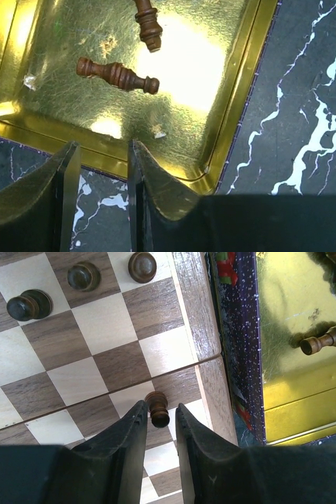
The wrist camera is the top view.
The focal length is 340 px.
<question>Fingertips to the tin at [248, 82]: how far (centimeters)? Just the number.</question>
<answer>10.0</answer>
